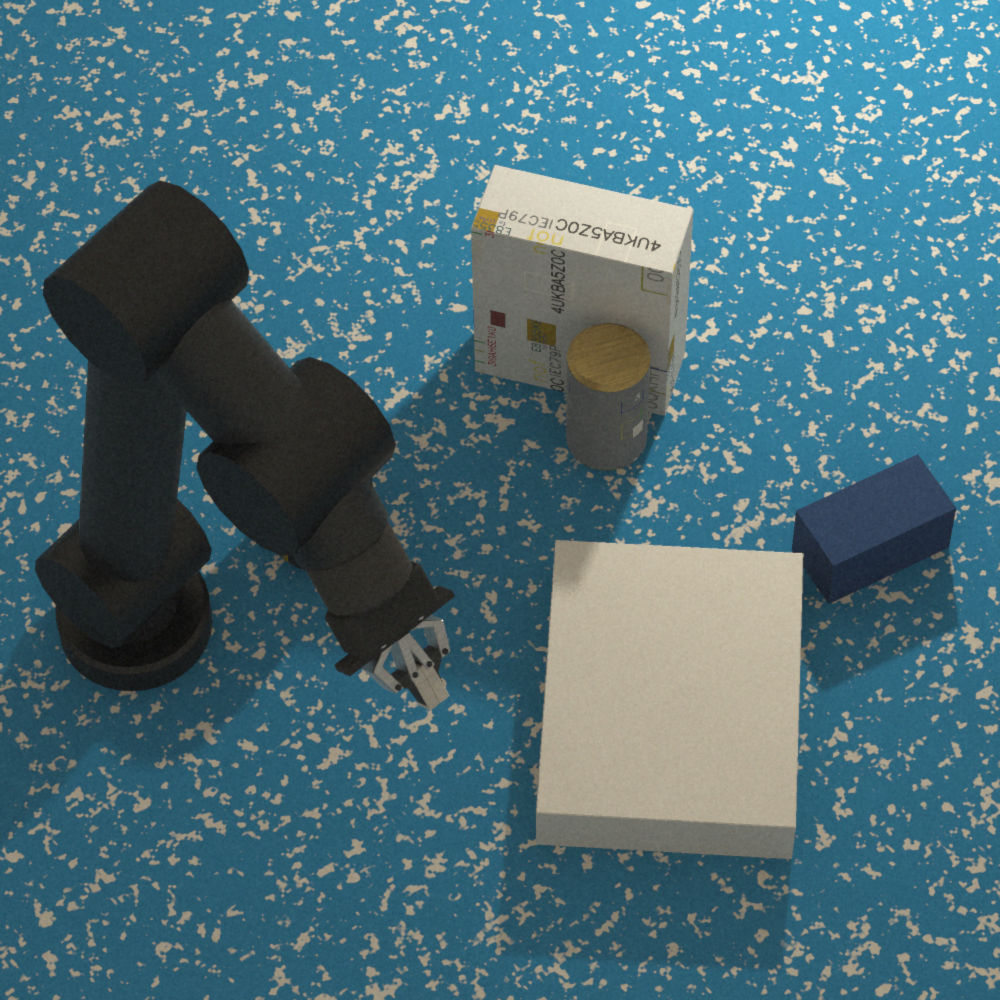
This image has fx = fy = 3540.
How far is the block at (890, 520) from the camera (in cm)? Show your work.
Real size ≈ 12.5 cm
Endpoints: (803, 561), (946, 494)
Size in the image = √((946 − 803)² + (561 − 494)²) = 158 px
Depth = focal length × real size ÷ size in the image = 3540 × 12.5 ÷ 158 = 280.1 cm
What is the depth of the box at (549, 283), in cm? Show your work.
Real size ≈ 18.1 cm
Endpoints: (472, 266), (686, 314)
Size in the image = √((686 − 472)² + (314 − 266)²) = 219 px
Depth = focal length × real size ÷ size in the image = 3540 × 18.1 ÷ 219 = 292.6 cm
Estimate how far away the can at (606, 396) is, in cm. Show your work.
Real size ≈ 6.5 cm
Endpoints: (566, 395), (648, 398)
Size in the image = √((648 − 566)² + (398 − 395)²) = 82 px
Depth = focal length × real size ÷ size in the image = 3540 × 6.5 ÷ 82 = 280.6 cm
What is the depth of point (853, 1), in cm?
313.9
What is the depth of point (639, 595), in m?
2.751
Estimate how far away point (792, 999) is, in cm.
262.4
